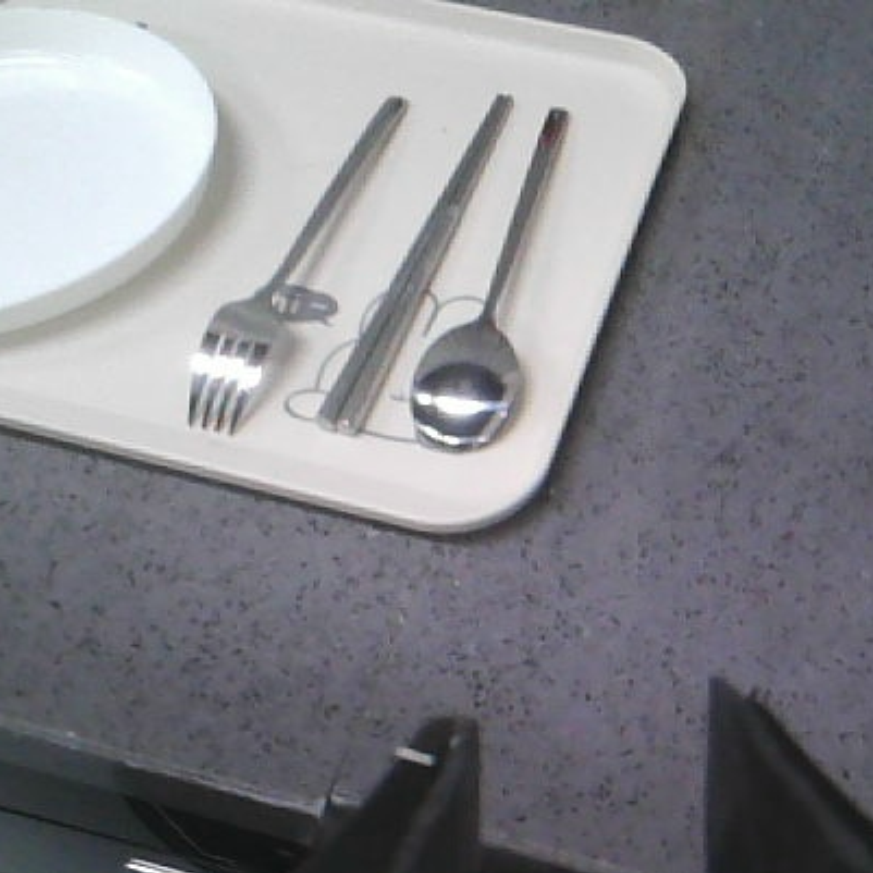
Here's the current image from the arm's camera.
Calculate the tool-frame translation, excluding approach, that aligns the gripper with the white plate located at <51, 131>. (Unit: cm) You'd move 22.3cm to the left and 5.6cm up.
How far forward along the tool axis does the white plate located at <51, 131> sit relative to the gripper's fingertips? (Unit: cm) 37.1cm more.
